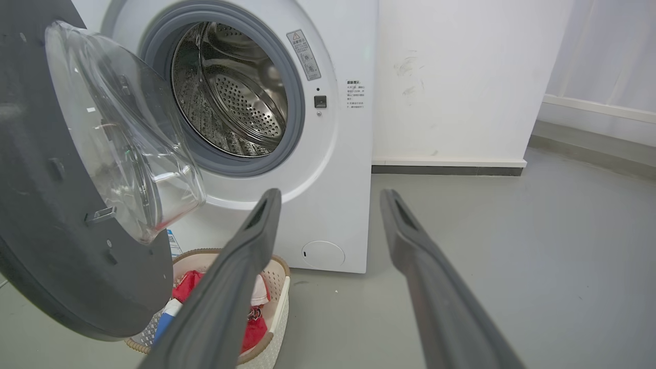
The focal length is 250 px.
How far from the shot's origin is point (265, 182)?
0.576 m

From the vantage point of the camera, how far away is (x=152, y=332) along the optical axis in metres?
0.474

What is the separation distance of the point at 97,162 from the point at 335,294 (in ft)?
1.926

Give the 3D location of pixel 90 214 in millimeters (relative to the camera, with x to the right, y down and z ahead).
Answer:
(-187, 26, 196)

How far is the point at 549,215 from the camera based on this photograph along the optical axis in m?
0.861

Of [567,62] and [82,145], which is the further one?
[567,62]

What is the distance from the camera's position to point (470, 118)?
3.254 ft

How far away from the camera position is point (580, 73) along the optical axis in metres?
1.214

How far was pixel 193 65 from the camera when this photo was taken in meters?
0.761

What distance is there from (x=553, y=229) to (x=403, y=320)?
629 millimetres

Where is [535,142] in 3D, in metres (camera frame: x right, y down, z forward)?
(1.122, -0.207, 1.316)

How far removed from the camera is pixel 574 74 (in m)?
1.222

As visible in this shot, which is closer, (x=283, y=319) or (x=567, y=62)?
(x=283, y=319)

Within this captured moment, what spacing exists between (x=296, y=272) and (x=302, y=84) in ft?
1.673

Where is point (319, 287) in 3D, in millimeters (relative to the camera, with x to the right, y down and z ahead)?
(-17, 287, 682)

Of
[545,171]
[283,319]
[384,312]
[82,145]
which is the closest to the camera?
[82,145]

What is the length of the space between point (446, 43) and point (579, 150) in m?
0.942

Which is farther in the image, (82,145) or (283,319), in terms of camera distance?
(283,319)

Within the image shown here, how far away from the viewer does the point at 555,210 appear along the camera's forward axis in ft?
2.876

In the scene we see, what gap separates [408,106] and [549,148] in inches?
35.23

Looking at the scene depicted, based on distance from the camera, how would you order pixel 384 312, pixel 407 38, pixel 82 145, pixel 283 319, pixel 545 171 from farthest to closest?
pixel 545 171 > pixel 407 38 > pixel 384 312 > pixel 283 319 > pixel 82 145

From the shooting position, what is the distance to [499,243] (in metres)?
0.775

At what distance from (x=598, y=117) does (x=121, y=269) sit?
2.010 m
